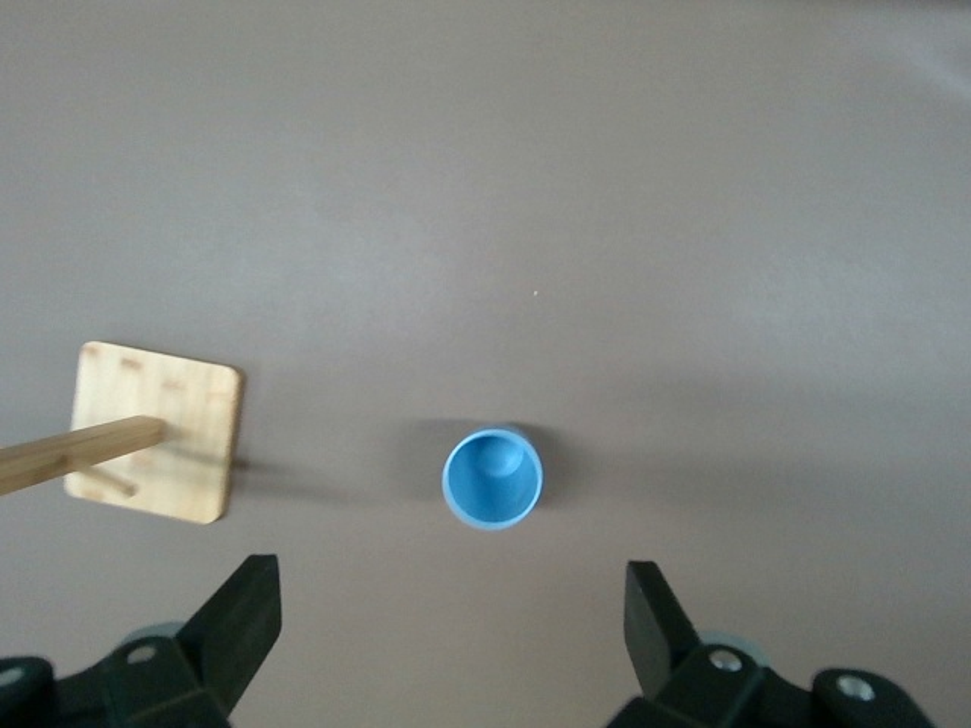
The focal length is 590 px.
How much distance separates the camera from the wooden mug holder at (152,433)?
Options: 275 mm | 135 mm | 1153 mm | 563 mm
563 mm
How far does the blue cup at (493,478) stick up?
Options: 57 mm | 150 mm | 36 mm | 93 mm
93 mm
